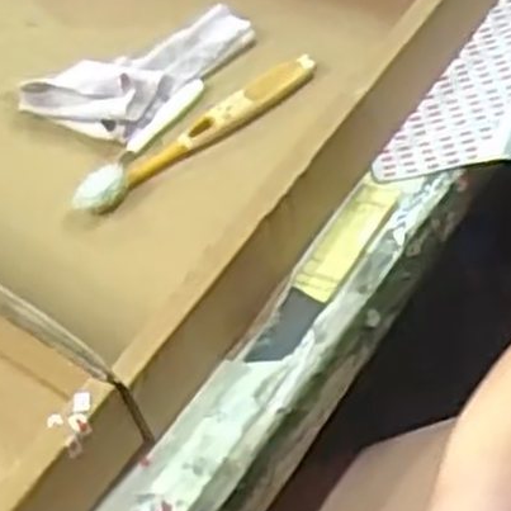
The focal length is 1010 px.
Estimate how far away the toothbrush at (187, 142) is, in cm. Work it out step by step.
Opposite edges: (74, 208), (312, 58)
Real size parallel to the image plane ≈ 13.9 cm
Apparent size = √((312 − 74)² + (208 − 58)²) = 281 px
Depth = focal length × real size / apparent size = 1010 × 13.9 / 281 = 50.0 cm
